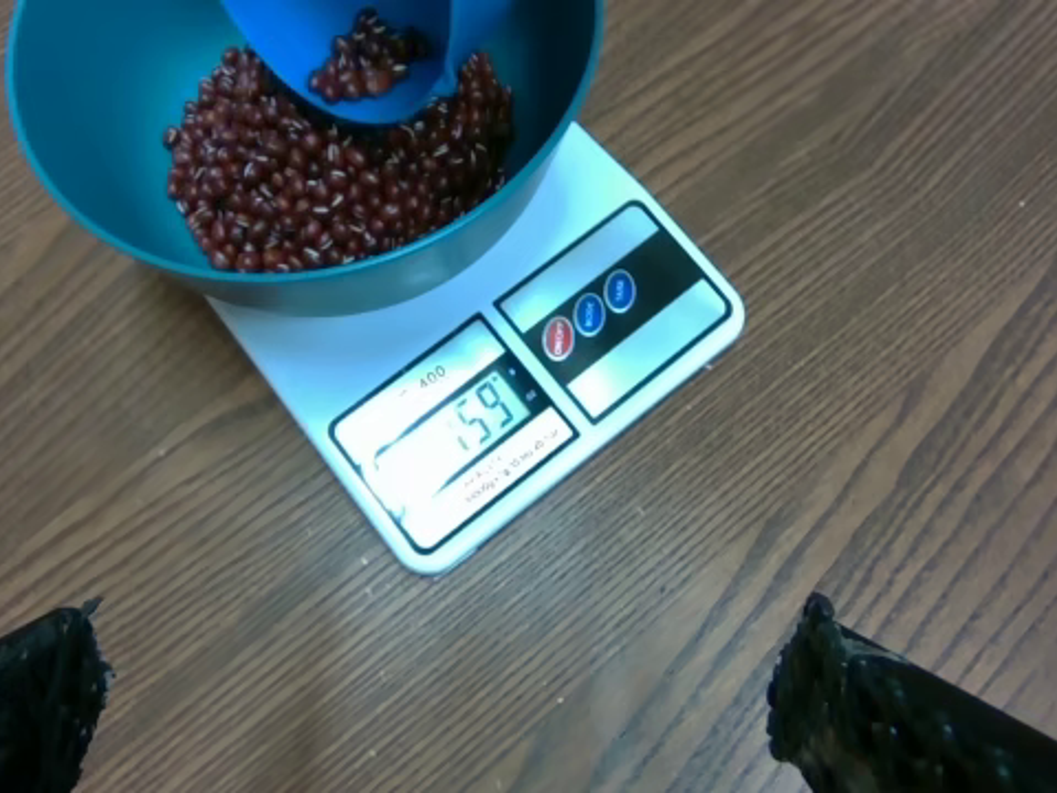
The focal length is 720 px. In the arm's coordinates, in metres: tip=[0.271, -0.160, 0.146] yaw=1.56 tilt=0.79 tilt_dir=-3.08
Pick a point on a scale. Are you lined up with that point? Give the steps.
Scale: pixel (456, 393)
Where the gripper would land, going straight down: (478, 648)
Error right in the image ≈ -0.007 m
Error up in the image ≈ 0.083 m
Image right, in the arm's axes = (cos(yaw), sin(yaw)) = (cos(1.56), sin(1.56)) = (0.011, 1.000)
Image up, in the arm's axes = (-sin(yaw), cos(yaw)) = (-1.000, 0.011)
Move = error right × image right + error up × image up = -0.007 × (0.011, 1.000) + 0.083 × (-1.000, 0.011) = (-0.083, -0.006) m
Target = tip + move = (0.271, -0.160) + (-0.083, -0.006) = (0.188, -0.166) m
Length of the move = √((-0.083)² + (-0.006)²) = 0.083 m
Lined up (within 0.02 m)? 0.083 ≥ 0.02, so no
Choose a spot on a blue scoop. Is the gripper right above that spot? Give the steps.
Blue scoop: pixel (296, 45)
Where the gripper would land, going straight down: (478, 648)
Error right in the image ≈ -0.061 m
Error up in the image ≈ 0.195 m
Image right, in the arm's axes = (cos(yaw), sin(yaw)) = (cos(1.56), sin(1.56)) = (0.011, 1.000)
Image up, in the arm's axes = (-sin(yaw), cos(yaw)) = (-1.000, 0.011)
Move = error right × image right + error up × image up = -0.061 × (0.011, 1.000) + 0.195 × (-1.000, 0.011) = (-0.196, -0.059) m
Target = tip + move = (0.271, -0.160) + (-0.196, -0.059) = (0.075, -0.219) m
Length of the move = √((-0.196)² + (-0.059)²) = 0.205 m
Lined up (within 0.02 m)? 0.205 ≥ 0.02, so no
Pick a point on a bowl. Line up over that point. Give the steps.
Bowl: pixel (109, 64)
Where the gripper would land, going straight down: (478, 648)
Error right in the image ≈ -0.119 m
Error up in the image ≈ 0.179 m
Image right, in the arm's axes = (cos(yaw), sin(yaw)) = (cos(1.56), sin(1.56)) = (0.011, 1.000)
Image up, in the arm's axes = (-sin(yaw), cos(yaw)) = (-1.000, 0.011)
Move = error right × image right + error up × image up = -0.119 × (0.011, 1.000) + 0.179 × (-1.000, 0.011) = (-0.180, -0.117) m
Target = tip + move = (0.271, -0.160) + (-0.180, -0.117) = (0.091, -0.277) m
Length of the move = √((-0.180)² + (-0.117)²) = 0.215 m
Lined up already (within 0.02 m)? 0.215 ≥ 0.02, so no
